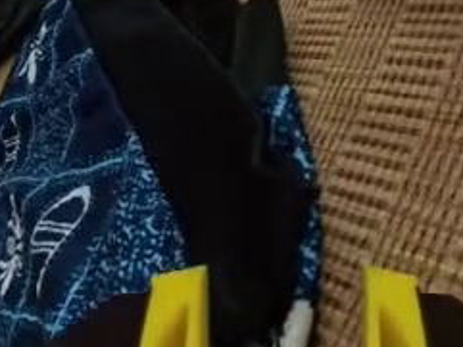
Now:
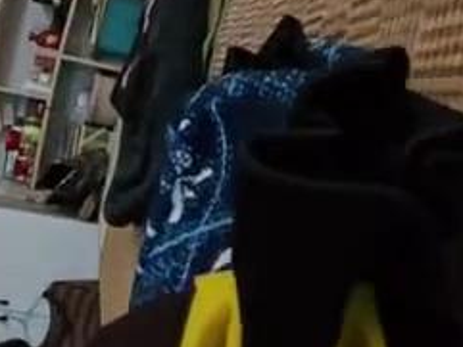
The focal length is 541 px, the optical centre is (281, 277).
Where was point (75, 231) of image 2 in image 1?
out of view
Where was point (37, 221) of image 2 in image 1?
out of view
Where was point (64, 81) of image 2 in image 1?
out of view
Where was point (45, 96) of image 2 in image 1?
out of view
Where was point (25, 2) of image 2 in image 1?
out of view
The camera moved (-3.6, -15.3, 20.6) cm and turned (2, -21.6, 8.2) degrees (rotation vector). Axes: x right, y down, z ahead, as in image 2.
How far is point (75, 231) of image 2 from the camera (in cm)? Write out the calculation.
Match in image 1: out of view, so can't triangulate
Depth ≈ 219.0 cm
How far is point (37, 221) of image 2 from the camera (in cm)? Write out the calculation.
Match in image 1: out of view, so can't triangulate
Depth ≈ 213.8 cm
